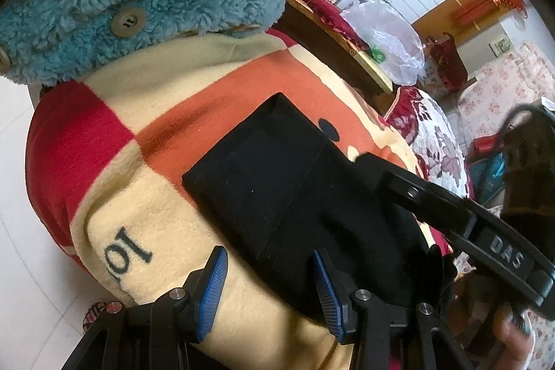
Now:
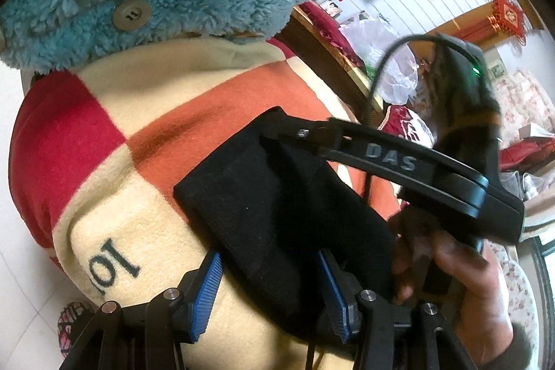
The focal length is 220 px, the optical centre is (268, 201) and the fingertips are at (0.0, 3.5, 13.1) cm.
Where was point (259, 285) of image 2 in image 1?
[268, 265]
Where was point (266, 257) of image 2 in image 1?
[273, 236]
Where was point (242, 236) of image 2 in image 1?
[249, 218]
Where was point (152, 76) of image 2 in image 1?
[155, 76]
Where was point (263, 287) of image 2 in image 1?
[271, 266]
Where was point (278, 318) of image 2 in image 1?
[290, 299]
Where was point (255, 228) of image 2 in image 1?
[261, 210]
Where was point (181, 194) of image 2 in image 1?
[189, 182]
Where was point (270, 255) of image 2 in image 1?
[277, 234]
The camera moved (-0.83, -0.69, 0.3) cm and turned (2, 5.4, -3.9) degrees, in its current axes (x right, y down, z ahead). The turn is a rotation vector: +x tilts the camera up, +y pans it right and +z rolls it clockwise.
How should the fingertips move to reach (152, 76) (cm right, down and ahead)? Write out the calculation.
In image 1: (155, 76)
Lens distortion: noticeable, but triangulation still works here
Corrected for the turn = (155, 76) rotated by (-2, -5.4, 3.9) degrees = (139, 71)
Disparity in x = 139 − 152 = -13 px
Pixels from centre = 139 − 268 = -129 px
Depth = (focal length × move right − pixels from centre × move ahead) ÷ disparity = (220 × (-0.83) − (-129) × 0.3) ÷ (-13) = (-182.6 − (-38.7)) ÷ (-13) = -143.9 ÷ (-13) = 11.1 cm
Right of the camera ≈ -7.5 cm
Down from the camera ≈ -8.1 cm
Offset = (right, down, depth) − fingertips = (-7.5, -8.1, 11.1) − (0.0, 3.5, 13.1) = (-7.5, -11.6, -2.0) cm
Between the fingers? no
